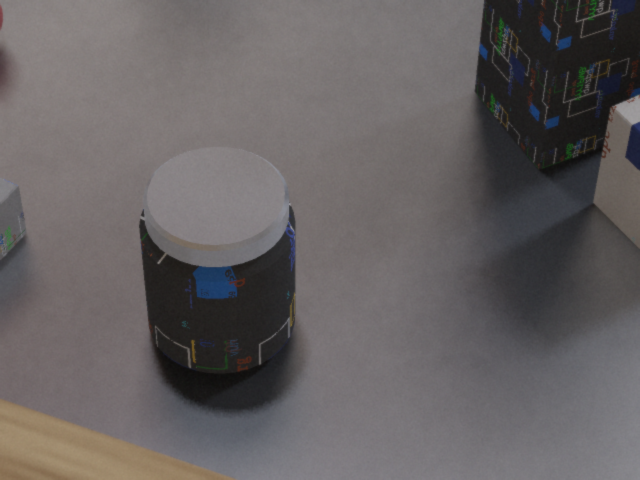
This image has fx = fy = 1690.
In the comparison between the point at <486, 40> and the jar at pixel <218, 259>, the closer to the camera is the jar at pixel <218, 259>.
The point at <105, 331> sits 87 centimetres from the camera.
From where the picture was taken, the point at <248, 346> is about 83 centimetres away.
